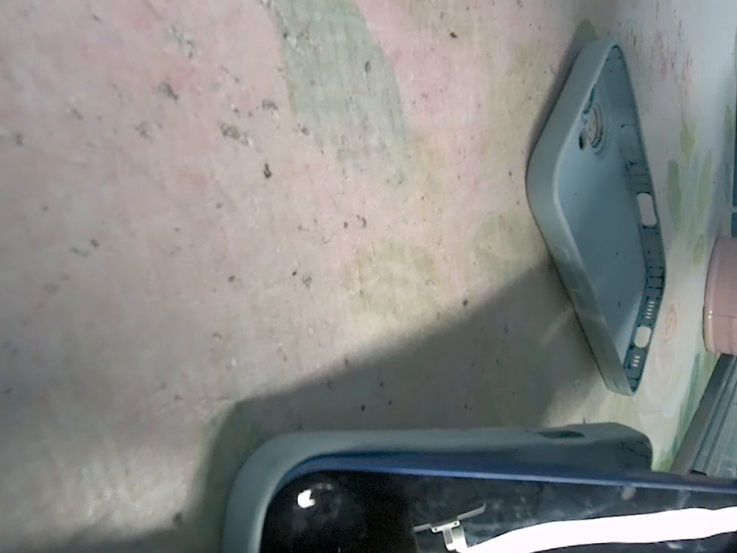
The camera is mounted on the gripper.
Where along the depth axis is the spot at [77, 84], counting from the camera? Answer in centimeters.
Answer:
7.2 centimeters.
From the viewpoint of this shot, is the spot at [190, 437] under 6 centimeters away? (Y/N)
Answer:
N.
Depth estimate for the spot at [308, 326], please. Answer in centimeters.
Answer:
11.0 centimeters.
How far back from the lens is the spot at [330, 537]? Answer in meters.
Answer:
0.096 meters.
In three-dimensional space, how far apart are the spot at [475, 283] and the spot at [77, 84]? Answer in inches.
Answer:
4.7 inches.
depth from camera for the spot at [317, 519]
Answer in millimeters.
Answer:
95 millimeters.
